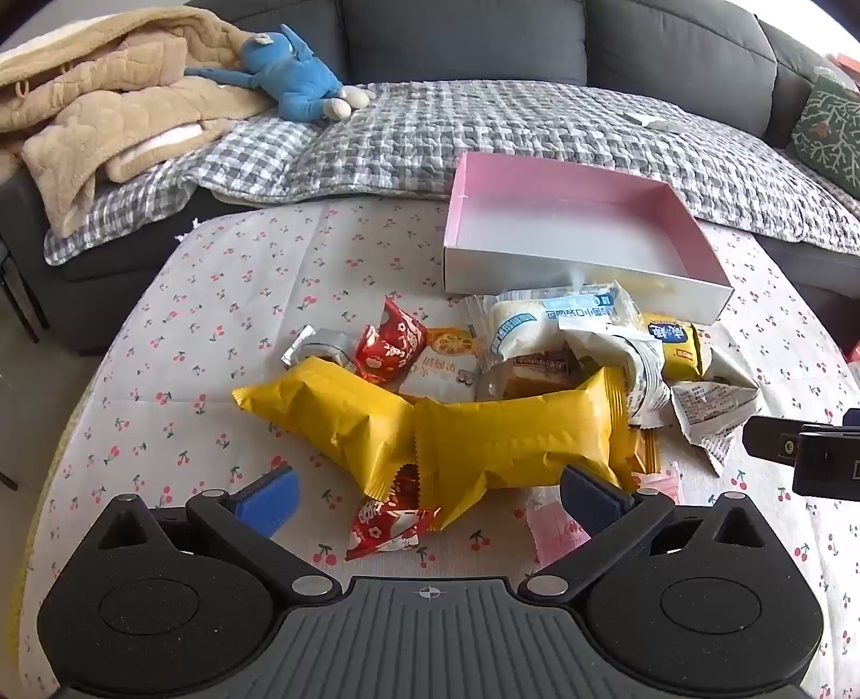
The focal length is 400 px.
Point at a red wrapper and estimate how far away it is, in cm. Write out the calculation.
Pixel: (386, 350)
Opposite edges: (364, 330), (412, 362)
Span in the image = sqrt((412 - 364)^2 + (362 - 330)^2) = 58 px
Physical span: about 3.9 cm
Depth = focal length * physical span / span in the image = 400 * 3.9 / 58 = 26.9 cm
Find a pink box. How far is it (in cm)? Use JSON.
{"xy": [527, 222], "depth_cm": 39.0}
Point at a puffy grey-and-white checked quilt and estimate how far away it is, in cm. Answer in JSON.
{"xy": [404, 144], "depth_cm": 45.1}
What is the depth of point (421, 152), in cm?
44.4
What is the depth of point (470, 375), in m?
0.268
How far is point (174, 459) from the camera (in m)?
0.240
